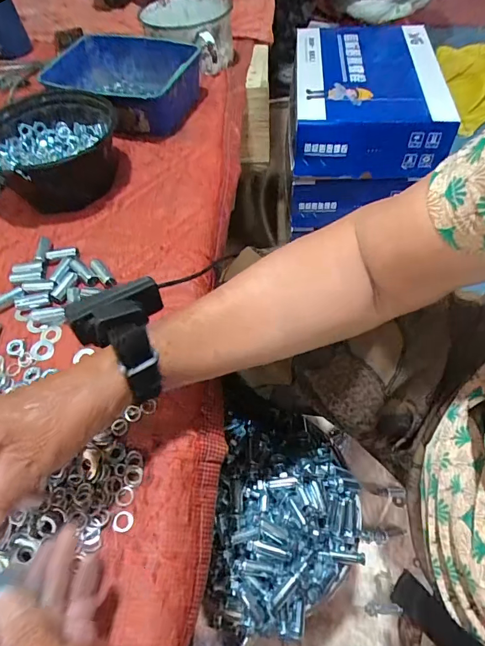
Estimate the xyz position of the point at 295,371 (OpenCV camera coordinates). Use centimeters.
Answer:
(5.3, 4.8, 40.8)

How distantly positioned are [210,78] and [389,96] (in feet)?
1.151

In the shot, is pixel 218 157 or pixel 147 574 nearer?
pixel 147 574

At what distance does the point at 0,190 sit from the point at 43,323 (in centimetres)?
22.7

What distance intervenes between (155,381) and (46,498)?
13.2 centimetres

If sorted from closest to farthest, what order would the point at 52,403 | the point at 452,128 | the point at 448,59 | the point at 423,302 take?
1. the point at 52,403
2. the point at 423,302
3. the point at 452,128
4. the point at 448,59

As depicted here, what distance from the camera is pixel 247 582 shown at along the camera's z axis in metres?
0.453

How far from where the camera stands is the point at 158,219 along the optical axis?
1.564 ft

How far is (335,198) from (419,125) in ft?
0.670

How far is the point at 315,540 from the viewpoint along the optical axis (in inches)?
18.47

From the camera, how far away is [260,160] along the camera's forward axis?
77.7 centimetres

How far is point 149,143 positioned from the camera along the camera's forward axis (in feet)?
1.893

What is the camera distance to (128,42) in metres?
0.621

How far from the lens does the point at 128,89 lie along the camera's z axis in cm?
63.4

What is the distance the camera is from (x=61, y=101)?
0.523m

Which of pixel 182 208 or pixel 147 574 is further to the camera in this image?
pixel 182 208

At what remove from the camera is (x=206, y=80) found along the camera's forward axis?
0.623m

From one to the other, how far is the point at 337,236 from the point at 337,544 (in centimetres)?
36.8

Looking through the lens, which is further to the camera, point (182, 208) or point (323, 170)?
point (323, 170)

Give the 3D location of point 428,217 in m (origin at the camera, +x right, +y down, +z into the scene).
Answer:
(0.124, -0.070, 0.273)

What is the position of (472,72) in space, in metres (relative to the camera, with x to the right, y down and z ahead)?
(0.827, -0.902, 1.481)

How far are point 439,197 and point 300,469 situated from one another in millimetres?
340

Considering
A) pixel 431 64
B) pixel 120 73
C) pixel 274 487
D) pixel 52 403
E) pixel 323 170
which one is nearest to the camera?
pixel 52 403
